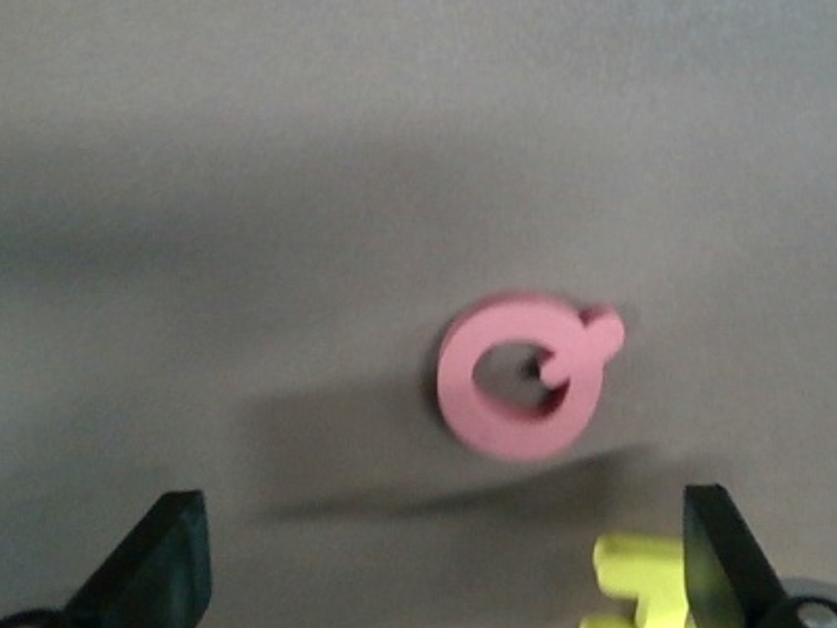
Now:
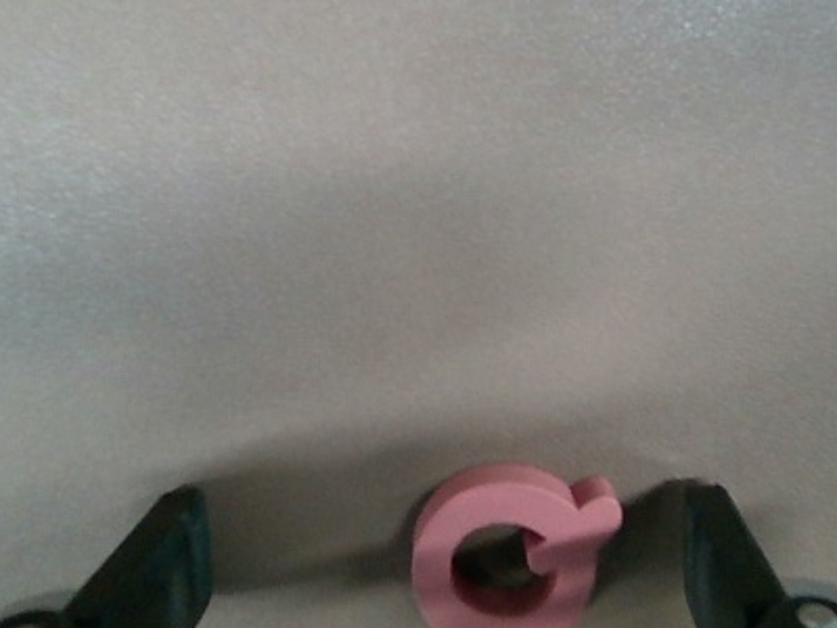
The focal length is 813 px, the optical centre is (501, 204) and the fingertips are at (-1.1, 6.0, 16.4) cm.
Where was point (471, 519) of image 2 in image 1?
[489, 337]
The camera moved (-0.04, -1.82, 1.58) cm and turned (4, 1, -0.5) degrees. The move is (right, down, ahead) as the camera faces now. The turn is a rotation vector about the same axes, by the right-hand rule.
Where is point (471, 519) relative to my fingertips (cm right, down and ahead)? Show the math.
Match in image 1: (489, 337)
Lens distortion: small
With the camera's turn undone = (489, 337) rotated by (-4, -1, 0.5) degrees = (473, 396)
Shift in y = 396 - 519 = -123 px
Pixels from centre = 396 - 204 = 192 px
Depth = (focal length × move down - pixels from centre × move ahead) / shift = (813 × (-1.82) - 192 × 1.58) / (-123) = (-1479.66 - 303.36) / (-123) = -1783.02 / (-123) = 14.5 cm
Right of the camera = (x - centre x) × depth / focal length = (471 - 501) × 14.5 / 813 = -0.5 cm
Down from the camera = (y - centre y) × depth / focal length = (519 - 204) × 14.5 / 813 = 5.6 cm
Offset = (right, down, depth) - fingertips = (-0.5, 5.6, 14.5) - (-1.1, 6.0, 16.4) = (0.6, -0.4, -1.9) cm
Between the fingers? yes
